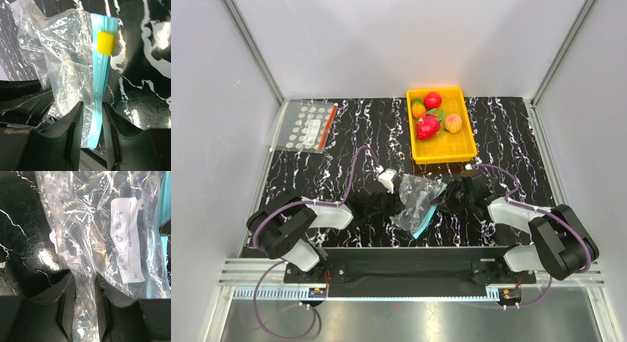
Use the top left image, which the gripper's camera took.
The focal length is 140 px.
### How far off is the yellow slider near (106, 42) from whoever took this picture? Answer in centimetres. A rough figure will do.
Maybe 11 cm.

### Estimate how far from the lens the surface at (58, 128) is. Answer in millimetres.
It's about 80 mm away.

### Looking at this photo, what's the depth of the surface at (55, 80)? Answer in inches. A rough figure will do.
8 in, roughly.

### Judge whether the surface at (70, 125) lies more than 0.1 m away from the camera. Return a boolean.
false

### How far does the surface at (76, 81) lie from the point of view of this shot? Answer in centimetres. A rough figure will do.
18 cm, roughly.

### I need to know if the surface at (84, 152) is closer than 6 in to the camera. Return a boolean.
false

